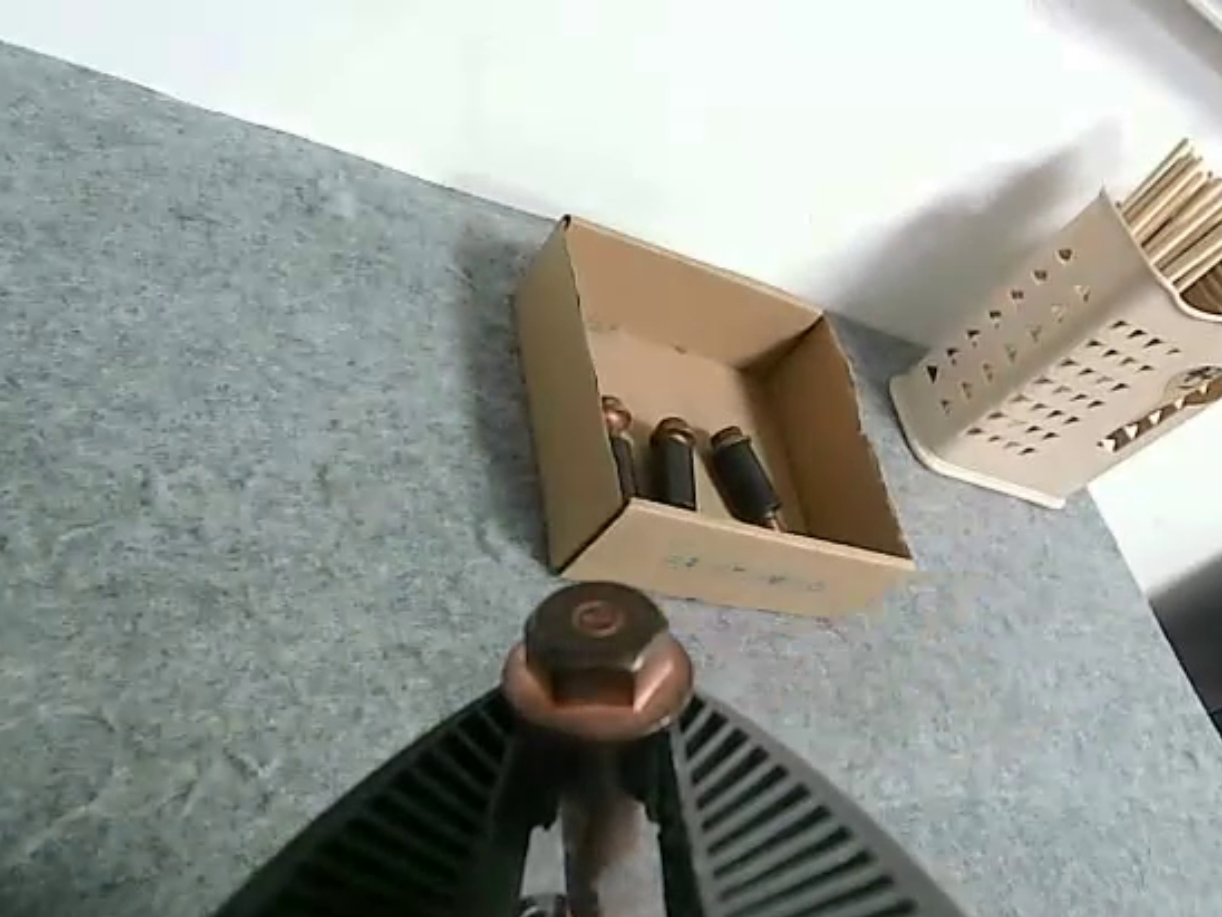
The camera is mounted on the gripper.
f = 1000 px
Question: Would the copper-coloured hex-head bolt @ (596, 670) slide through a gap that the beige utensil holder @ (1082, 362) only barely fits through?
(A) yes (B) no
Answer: A

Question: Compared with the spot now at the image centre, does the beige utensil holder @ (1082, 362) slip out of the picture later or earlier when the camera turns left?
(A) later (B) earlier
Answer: B

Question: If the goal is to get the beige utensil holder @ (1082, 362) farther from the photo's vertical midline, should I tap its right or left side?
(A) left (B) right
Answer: A

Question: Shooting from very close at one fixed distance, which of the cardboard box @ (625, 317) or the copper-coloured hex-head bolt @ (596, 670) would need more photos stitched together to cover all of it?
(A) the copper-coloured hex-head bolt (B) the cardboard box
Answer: B

